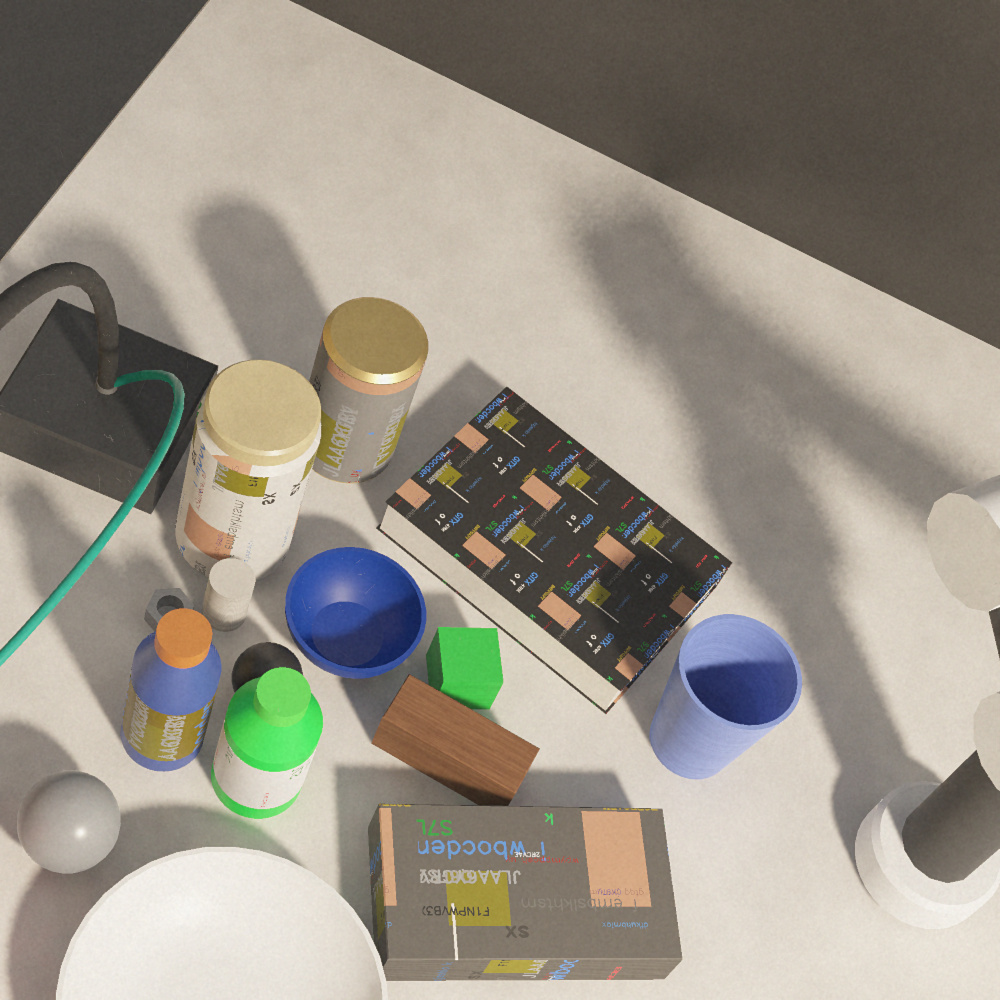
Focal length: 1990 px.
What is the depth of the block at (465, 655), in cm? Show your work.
Physical span ≈ 4.7 cm
Edge pixels: (465, 627), (465, 704)
Span in the image = 704 - 627 = 77 px
Depth = focal length × physical span / span in the image = 1990 × 4.7 / 77 = 121.5 cm
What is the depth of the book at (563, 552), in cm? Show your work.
Physical span ≈ 19.3 cm
Edge pixels: (438, 451), (670, 639)
Span in the image = √((670 - 438)² + (639 - 451)²) = 299 px
Depth = focal length × physical span / span in the image = 1990 × 19.3 / 299 = 128.5 cm
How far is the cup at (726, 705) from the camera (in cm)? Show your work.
Physical span ≈ 10.8 cm
Edge pixels: (699, 778), (759, 622)
Span in the image = √((759 - 699)² + (778 - 622)²) = 167 px
Depth = focal length × physical span / span in the image = 1990 × 10.8 / 167 = 128.7 cm
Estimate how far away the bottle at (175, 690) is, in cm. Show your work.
Physical span ≈ 4.7 cm
Edge pixels: (129, 680), (213, 699)
Span in the image = √((213 - 129)² + (699 - 680)²) = 86 px
Depth = focal length × physical span / span in the image = 1990 × 4.7 / 86 = 108.8 cm
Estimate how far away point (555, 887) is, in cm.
114.8
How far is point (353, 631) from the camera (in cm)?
124.4
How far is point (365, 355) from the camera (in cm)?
121.1
